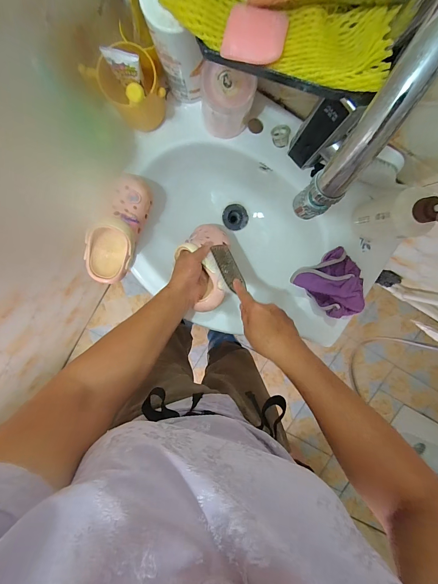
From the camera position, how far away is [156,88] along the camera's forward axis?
41.6 cm

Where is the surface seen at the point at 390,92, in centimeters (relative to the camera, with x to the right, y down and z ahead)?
(8.7, -10.1, 14.2)

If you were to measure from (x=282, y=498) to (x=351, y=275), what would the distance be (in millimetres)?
416

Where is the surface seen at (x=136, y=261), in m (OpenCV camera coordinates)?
(-0.155, -0.057, 0.535)

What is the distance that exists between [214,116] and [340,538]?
1.713 feet

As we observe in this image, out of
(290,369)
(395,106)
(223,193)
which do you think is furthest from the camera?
(223,193)

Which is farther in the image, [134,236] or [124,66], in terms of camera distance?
[134,236]

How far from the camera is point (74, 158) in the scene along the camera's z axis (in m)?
0.447

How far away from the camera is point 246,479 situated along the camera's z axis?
0.232 m

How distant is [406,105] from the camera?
5.62 inches

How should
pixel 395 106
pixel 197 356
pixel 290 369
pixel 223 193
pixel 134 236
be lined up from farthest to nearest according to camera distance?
pixel 197 356, pixel 223 193, pixel 134 236, pixel 290 369, pixel 395 106

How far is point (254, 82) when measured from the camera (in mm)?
401

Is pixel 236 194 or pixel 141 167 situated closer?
pixel 141 167

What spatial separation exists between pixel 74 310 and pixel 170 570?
3.276 ft

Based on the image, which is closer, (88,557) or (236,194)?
(88,557)

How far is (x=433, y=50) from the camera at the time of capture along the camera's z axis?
12.9 cm

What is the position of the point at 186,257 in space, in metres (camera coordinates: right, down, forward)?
(-0.057, -0.061, 0.497)

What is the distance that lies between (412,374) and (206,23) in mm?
1720

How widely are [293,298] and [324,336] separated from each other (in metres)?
0.099

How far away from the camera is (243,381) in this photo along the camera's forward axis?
27.94 inches

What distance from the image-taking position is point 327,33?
0.275 meters

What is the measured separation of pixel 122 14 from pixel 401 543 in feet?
2.342

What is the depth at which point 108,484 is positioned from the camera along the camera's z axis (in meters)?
0.180
